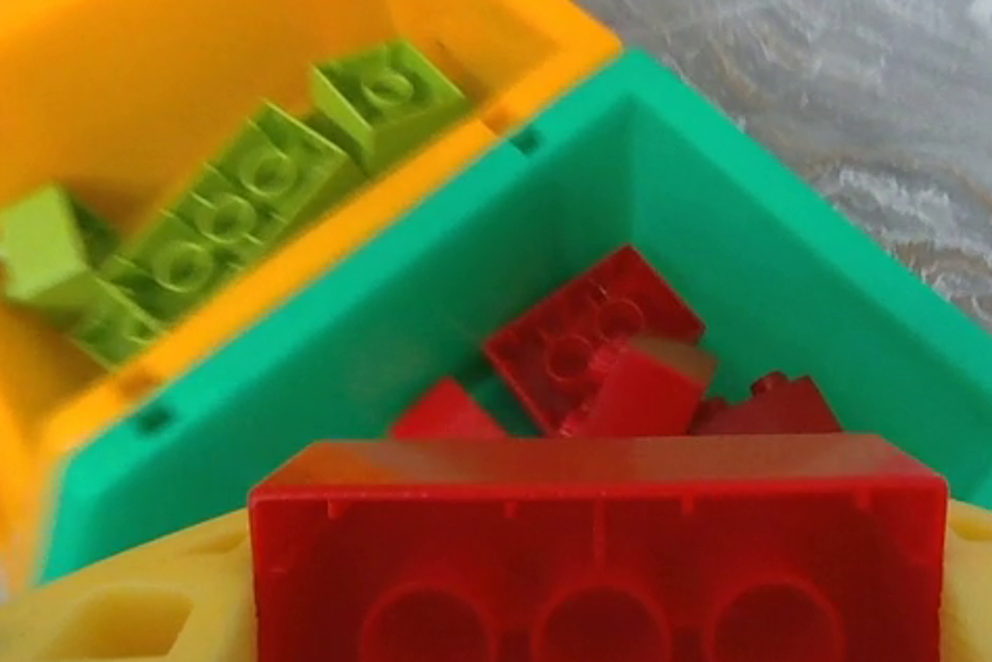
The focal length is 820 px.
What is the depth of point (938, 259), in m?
0.241
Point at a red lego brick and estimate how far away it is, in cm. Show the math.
Location: (675, 583)
Endpoints: (255, 584), (940, 584)
Apparent span = 940 - 255 = 685 px
True span ≈ 5.6 cm
Depth = focal length * true span / apparent span = 820 * 5.6 / 685 = 6.7 cm
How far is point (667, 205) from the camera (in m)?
0.196
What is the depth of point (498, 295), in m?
0.195
